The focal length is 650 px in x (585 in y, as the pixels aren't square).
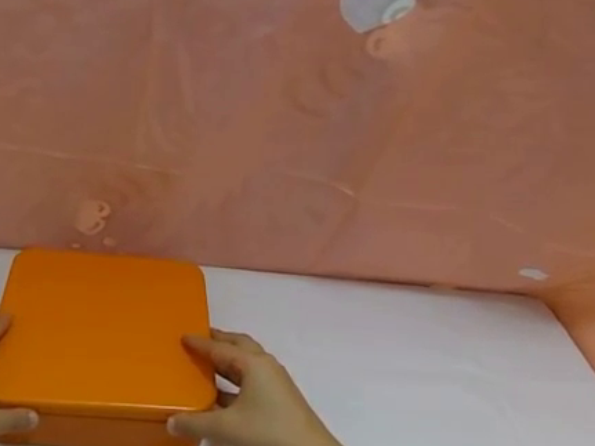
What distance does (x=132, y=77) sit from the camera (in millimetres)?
517

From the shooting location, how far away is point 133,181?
615 millimetres

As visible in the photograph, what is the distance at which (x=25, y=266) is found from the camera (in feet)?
1.916

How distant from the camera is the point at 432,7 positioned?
0.526 metres

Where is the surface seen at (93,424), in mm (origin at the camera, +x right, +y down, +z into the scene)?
(-157, 174, 507)

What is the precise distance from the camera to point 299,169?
0.651m

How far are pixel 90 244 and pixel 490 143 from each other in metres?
0.404

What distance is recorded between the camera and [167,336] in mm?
555

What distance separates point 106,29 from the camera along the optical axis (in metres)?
0.477

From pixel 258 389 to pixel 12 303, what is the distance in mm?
225

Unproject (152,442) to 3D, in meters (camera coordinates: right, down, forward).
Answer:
(-0.117, 0.196, 0.537)

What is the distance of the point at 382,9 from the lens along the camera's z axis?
20.68 inches

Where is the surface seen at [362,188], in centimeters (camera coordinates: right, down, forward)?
(6.0, -3.9, 67.2)

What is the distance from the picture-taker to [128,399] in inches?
19.87
